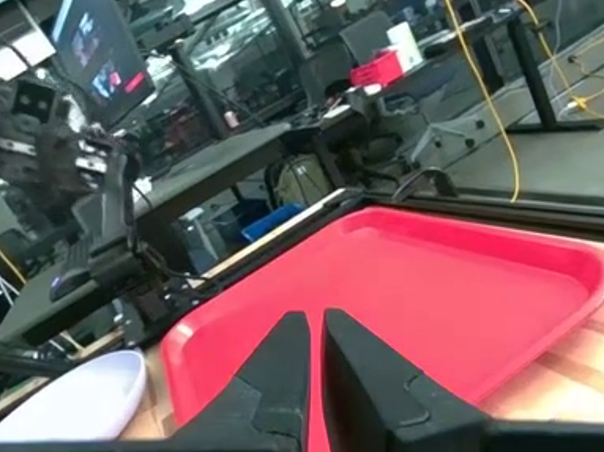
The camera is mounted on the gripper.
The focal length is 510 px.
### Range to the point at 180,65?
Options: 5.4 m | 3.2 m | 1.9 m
1.9 m

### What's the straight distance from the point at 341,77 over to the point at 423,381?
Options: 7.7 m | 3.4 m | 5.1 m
3.4 m

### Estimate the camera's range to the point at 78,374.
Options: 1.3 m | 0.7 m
0.7 m

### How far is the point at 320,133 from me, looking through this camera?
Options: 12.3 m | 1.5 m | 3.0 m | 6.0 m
3.0 m

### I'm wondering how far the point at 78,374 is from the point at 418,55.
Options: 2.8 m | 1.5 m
2.8 m

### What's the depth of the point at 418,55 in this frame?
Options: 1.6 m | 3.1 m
3.1 m

